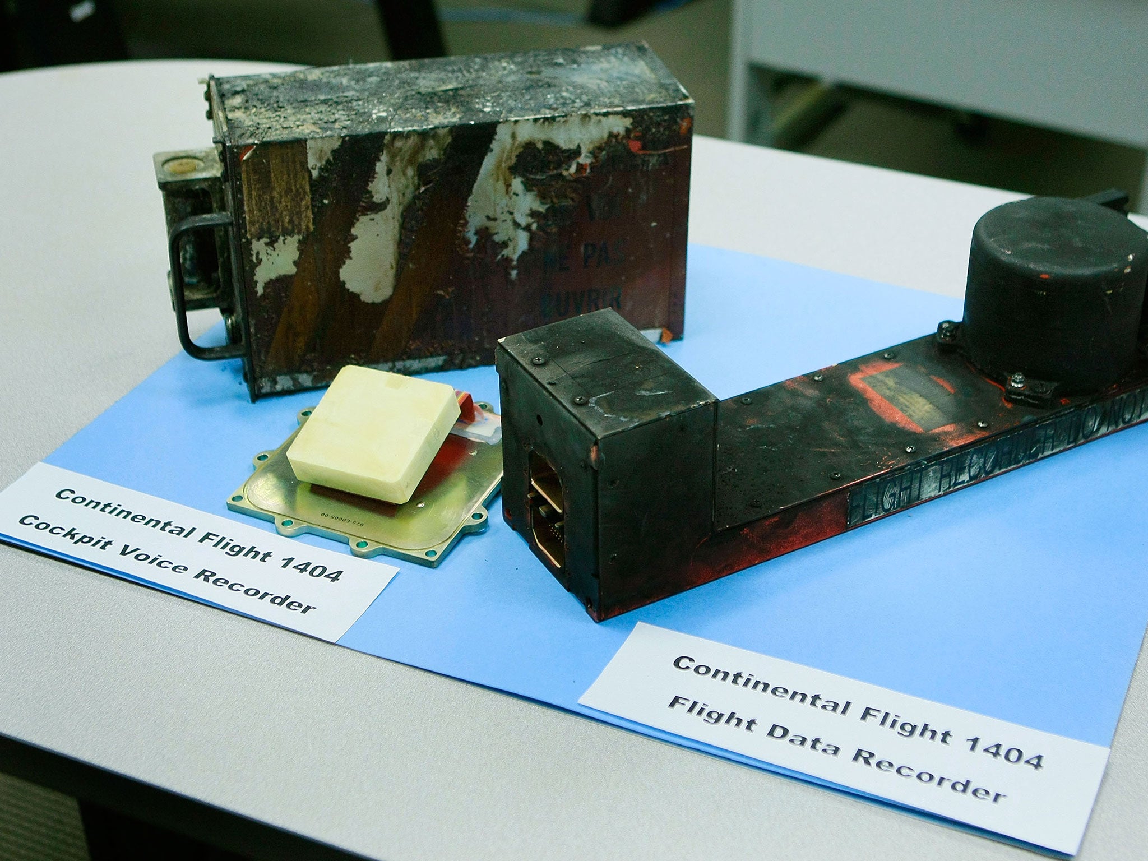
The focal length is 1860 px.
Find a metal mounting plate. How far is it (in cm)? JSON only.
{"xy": [379, 519], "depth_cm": 109.8}
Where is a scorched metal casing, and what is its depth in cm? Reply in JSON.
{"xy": [441, 206], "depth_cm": 117.9}
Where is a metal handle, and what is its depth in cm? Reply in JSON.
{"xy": [179, 286], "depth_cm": 117.4}
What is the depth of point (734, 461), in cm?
109.1
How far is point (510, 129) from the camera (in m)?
1.163
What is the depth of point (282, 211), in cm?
115.1
